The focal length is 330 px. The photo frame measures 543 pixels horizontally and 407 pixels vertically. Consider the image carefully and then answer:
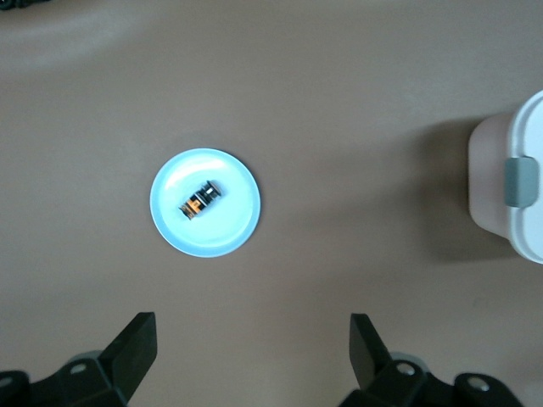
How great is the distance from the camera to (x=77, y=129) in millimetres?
548

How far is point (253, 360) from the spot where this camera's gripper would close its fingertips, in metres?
0.51

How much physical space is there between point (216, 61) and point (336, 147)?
24.5cm

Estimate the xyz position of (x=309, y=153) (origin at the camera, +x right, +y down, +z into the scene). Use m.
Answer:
(0.060, -0.091, 0.564)

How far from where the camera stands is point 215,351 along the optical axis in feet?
2.01

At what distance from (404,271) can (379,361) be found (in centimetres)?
52.8

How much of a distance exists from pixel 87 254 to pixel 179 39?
40.2 centimetres

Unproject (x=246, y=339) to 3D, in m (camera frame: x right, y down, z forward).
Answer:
(-0.052, 0.247, 0.610)

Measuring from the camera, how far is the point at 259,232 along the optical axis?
1.909 feet

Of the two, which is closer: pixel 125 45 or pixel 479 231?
pixel 125 45

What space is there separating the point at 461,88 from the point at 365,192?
23.8cm

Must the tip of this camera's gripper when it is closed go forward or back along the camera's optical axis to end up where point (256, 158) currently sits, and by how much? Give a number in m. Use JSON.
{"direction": "forward", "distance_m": 0.399}

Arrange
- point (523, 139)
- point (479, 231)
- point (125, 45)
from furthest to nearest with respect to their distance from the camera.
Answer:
point (479, 231) → point (125, 45) → point (523, 139)

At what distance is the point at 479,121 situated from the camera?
563 mm

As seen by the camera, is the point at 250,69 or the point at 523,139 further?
the point at 250,69

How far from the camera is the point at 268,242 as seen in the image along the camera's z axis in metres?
0.58

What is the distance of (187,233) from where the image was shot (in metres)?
0.57

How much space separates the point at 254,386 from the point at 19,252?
0.49m

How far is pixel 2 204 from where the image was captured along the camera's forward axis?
563 millimetres

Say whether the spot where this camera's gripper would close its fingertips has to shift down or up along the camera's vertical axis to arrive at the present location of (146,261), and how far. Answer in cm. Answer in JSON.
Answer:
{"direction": "down", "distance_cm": 3.5}

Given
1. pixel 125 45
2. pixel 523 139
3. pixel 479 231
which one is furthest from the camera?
pixel 479 231

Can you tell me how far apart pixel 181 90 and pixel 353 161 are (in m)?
0.31

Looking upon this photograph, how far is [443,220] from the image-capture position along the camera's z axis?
58.7 cm

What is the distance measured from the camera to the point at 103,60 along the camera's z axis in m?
0.53

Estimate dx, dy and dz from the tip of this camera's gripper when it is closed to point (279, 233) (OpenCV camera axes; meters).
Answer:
(0.020, -0.015, 0.419)

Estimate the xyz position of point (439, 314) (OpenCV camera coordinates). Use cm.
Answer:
(31.1, 20.1, 61.3)

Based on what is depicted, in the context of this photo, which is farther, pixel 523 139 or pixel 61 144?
pixel 61 144
